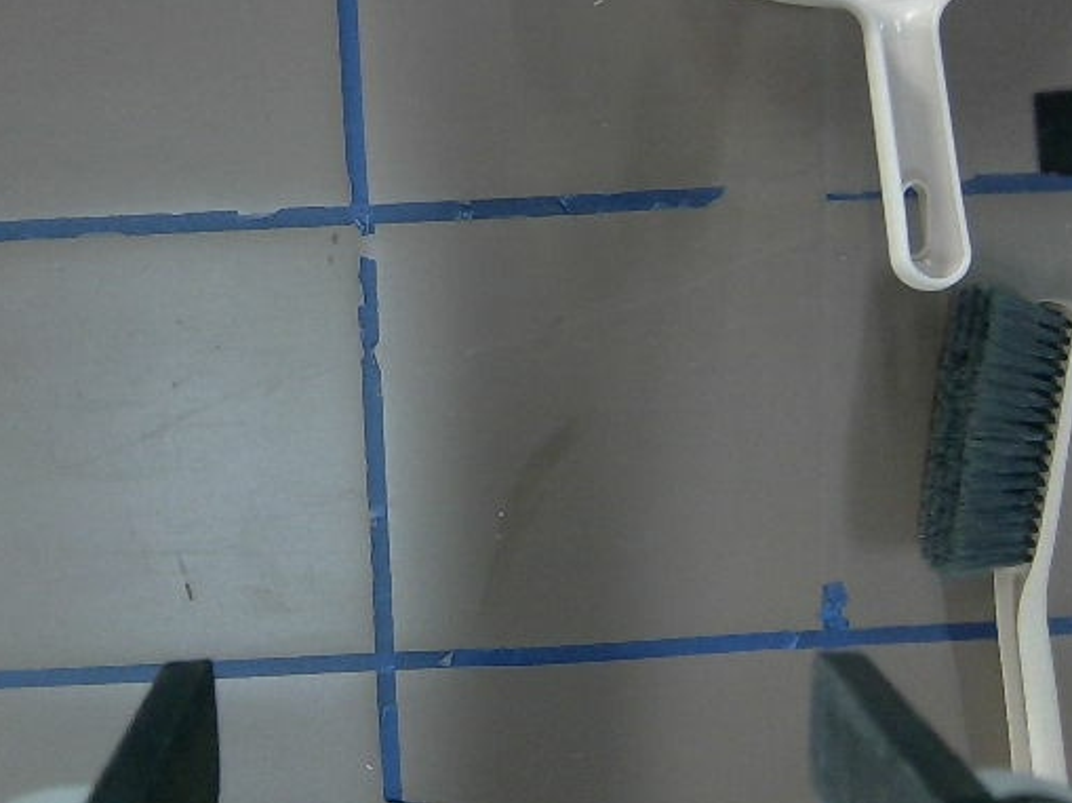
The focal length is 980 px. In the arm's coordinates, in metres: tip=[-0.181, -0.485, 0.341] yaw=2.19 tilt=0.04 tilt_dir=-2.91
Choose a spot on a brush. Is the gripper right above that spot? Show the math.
Brush: at (1007, 380)
Where the gripper would land: (449, 395)
Error right in the picture ≈ 0.283 m
Error up in the picture ≈ 0.003 m
Picture right, in the arm's axes = (cos(yaw), sin(yaw)) = (cos(2.19), sin(2.19)) = (-0.580, 0.814)
Picture up, in the arm's axes = (-sin(yaw), cos(yaw)) = (-0.814, -0.580)
Move = error right × picture right + error up × picture up = 0.283 × (-0.580, 0.814) + 0.003 × (-0.814, -0.580) = (-0.167, 0.229) m
New position = tip + move = (-0.181, -0.485) + (-0.167, 0.229) = (-0.348, -0.256) m
Distance to move = √((-0.167)² + 0.229²) = 0.283 m
Lined up (within 0.02 m)? 0.283 ≥ 0.02, so no
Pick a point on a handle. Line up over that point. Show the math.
Handle: at (910, 102)
Where the gripper would land: (449, 395)
Error right in the picture ≈ 0.211 m
Error up in the picture ≈ 0.137 m
Picture right, in the arm's axes = (cos(yaw), sin(yaw)) = (cos(2.19), sin(2.19)) = (-0.580, 0.814)
Picture up, in the arm's axes = (-sin(yaw), cos(yaw)) = (-0.814, -0.580)
Move = error right × picture right + error up × picture up = 0.211 × (-0.580, 0.814) + 0.137 × (-0.814, -0.580) = (-0.234, 0.092) m
New position = tip + move = (-0.181, -0.485) + (-0.234, 0.092) = (-0.415, -0.393) m
Distance to move = √((-0.234)² + 0.092²) = 0.251 m
Lined up before the move (within 0.02 m)? 0.251 ≥ 0.02, so no
